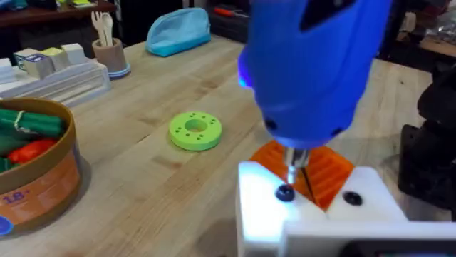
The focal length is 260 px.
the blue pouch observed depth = 28 inches
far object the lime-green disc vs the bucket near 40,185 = the lime-green disc
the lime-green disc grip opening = 3 inches
